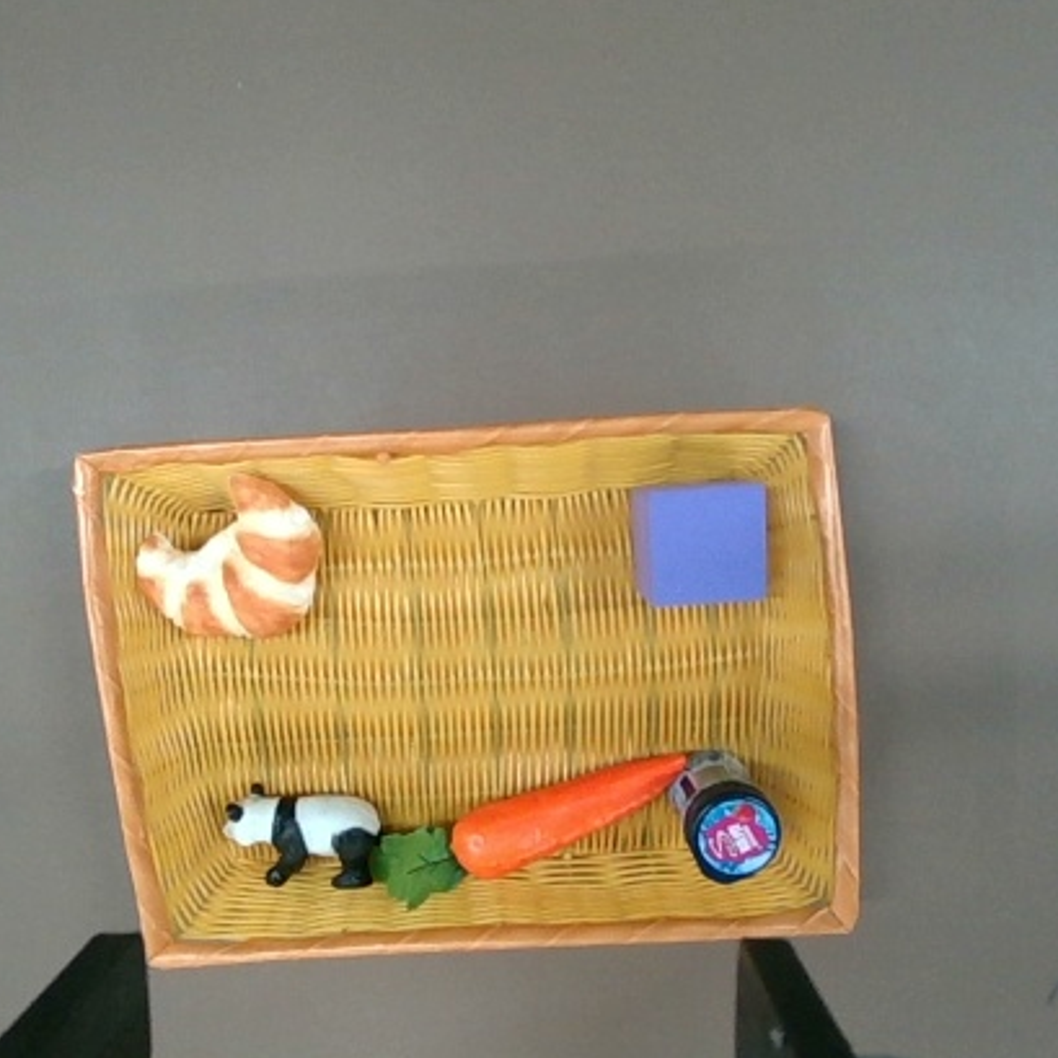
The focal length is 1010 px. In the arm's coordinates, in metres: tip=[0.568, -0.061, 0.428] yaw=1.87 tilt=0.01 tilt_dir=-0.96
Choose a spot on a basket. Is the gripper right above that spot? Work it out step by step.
Basket: at (482, 658)
Spot straight below the gripper: (495, 658)
Offset right in the picture ≈ -0.007 m
Offset up in the picture ≈ 0.000 m
Picture right, in the arm's axes = (cos(yaw), sin(yaw)) = (cos(1.87), sin(1.87)) = (-0.295, 0.956)
Picture up, in the arm's axes = (-sin(yaw), cos(yaw)) = (-0.956, -0.295)
Move = offset right × picture right + offset up × picture up = -0.007 × (-0.295, 0.956) + 0.000 × (-0.956, -0.295) = (0.002, -0.007) m
Goal = tip + move = (0.568, -0.061) + (0.002, -0.007) = (0.570, -0.068) m
Distance to move = √(0.002² + (-0.007)²) = 0.007 m
Lined up (within 0.02 m)? 0.007 < 0.02, so yes
